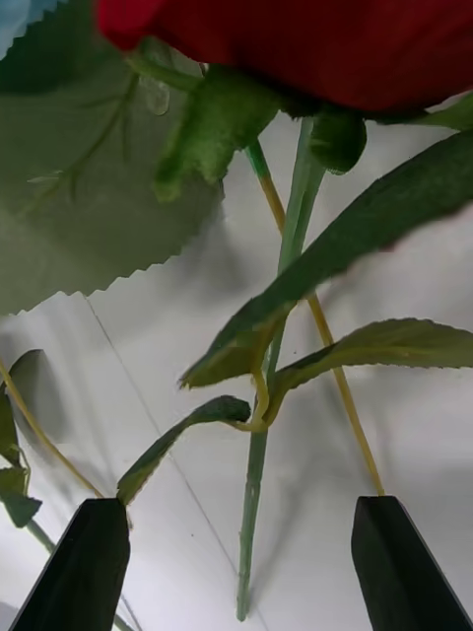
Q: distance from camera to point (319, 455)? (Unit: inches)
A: About 5.5 in from the camera.
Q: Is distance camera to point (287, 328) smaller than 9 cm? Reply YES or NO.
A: NO
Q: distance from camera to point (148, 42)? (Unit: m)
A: Close to 0.107 m.
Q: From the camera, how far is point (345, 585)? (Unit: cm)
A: 16.1 cm, roughly.
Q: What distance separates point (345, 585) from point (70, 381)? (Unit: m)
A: I get 0.163 m.
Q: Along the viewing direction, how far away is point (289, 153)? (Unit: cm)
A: Around 10.5 cm.
